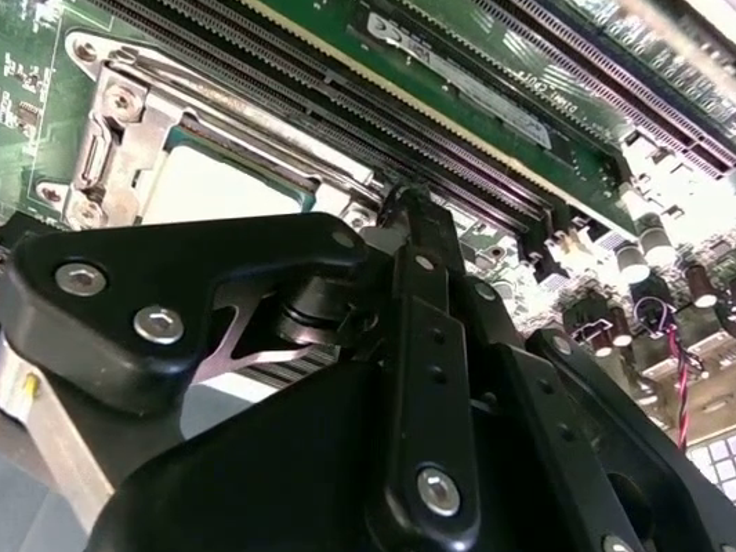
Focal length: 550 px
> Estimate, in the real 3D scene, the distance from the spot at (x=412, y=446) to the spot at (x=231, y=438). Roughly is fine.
Straight line: 2 centimeters.
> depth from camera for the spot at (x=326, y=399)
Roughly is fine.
The depth is 8 centimeters.
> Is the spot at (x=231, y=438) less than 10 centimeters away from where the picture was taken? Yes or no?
Yes
